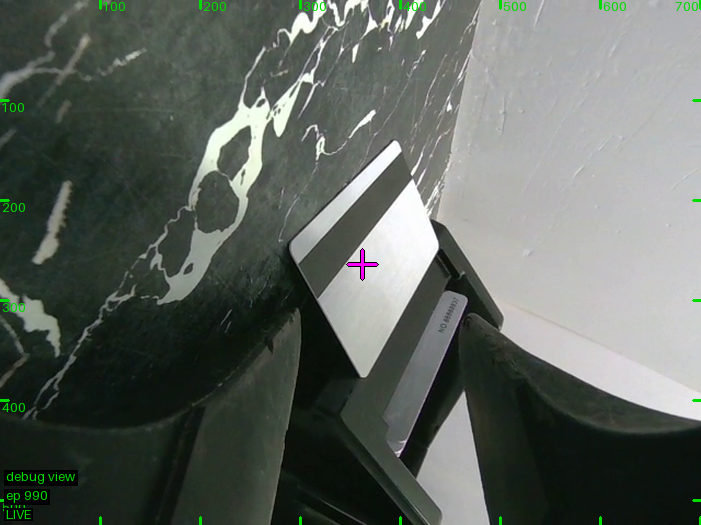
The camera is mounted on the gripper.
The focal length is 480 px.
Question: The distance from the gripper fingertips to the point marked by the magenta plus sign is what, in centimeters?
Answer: 2.5

